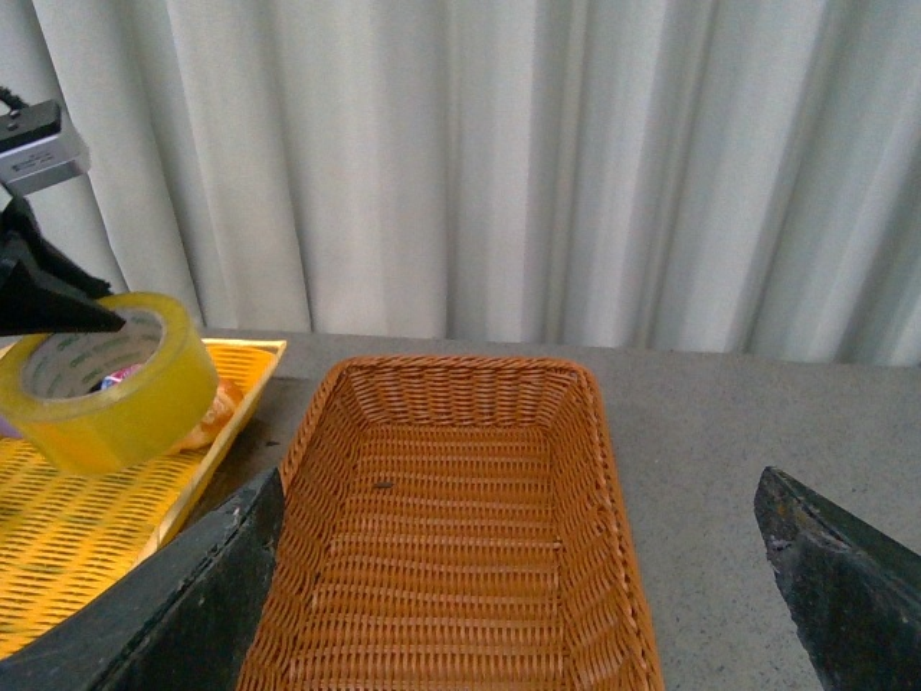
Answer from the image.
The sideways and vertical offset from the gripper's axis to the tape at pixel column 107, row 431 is 19 cm to the left and 11 cm down.
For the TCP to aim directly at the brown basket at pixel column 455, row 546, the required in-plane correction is 1 cm to the left and 27 cm down.
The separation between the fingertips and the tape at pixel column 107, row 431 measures 27 cm.
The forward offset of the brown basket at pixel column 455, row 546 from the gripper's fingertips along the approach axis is 22 cm.
